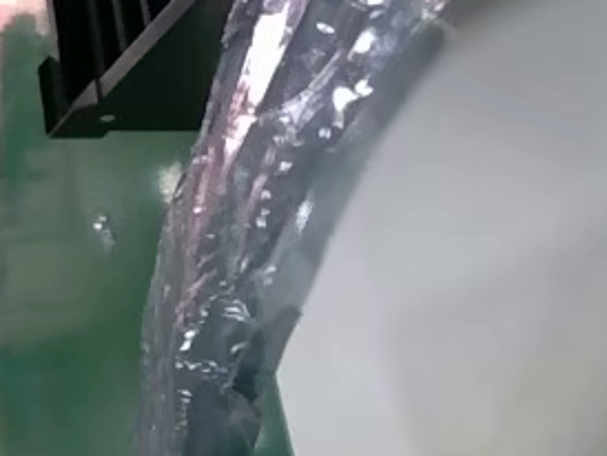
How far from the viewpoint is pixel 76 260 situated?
3.087 meters

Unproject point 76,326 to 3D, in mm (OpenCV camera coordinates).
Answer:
(-830, 362, 3124)

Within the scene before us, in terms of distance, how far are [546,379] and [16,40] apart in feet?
11.519

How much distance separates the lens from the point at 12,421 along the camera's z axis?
12.322 feet

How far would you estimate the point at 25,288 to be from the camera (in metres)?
3.549

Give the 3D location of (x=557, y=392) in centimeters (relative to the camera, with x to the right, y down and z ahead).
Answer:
(12.7, 8.4, 47.8)

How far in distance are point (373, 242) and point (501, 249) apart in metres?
0.105

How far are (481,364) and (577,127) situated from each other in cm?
14.4

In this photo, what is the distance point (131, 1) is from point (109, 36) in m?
0.037

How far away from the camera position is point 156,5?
557 millimetres

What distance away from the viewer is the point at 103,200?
2891 millimetres

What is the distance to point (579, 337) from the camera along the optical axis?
1.532ft

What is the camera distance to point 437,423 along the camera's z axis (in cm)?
54.6

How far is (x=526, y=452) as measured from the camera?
0.495 meters

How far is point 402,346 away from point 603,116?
0.194 metres

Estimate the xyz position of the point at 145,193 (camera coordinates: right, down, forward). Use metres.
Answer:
(-0.488, -0.106, 2.644)

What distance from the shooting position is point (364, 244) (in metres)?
0.592

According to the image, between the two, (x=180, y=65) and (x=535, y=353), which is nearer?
(x=535, y=353)

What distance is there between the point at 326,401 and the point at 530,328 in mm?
188
